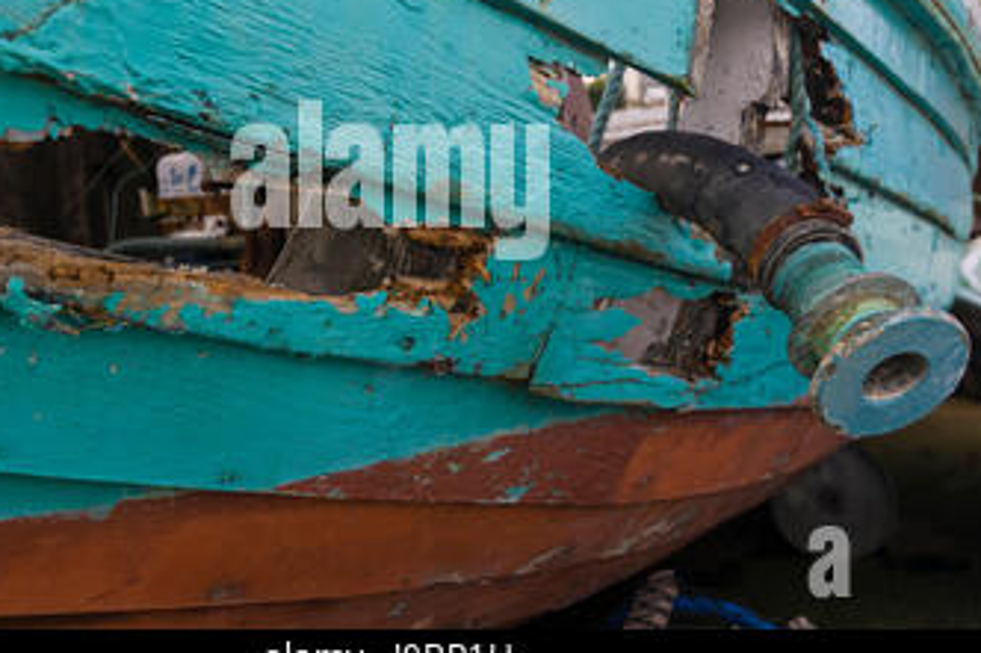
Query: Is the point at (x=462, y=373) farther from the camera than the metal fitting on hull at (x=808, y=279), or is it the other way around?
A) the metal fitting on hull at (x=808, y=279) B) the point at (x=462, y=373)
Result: B) the point at (x=462, y=373)
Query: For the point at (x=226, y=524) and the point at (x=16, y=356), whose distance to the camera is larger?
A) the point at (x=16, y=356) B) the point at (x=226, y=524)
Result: B) the point at (x=226, y=524)
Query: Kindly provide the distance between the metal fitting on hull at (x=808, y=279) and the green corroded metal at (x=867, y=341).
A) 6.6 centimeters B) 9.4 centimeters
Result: B) 9.4 centimeters
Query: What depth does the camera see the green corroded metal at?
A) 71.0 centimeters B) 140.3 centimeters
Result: A) 71.0 centimeters
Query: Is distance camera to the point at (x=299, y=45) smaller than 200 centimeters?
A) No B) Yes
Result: B) Yes
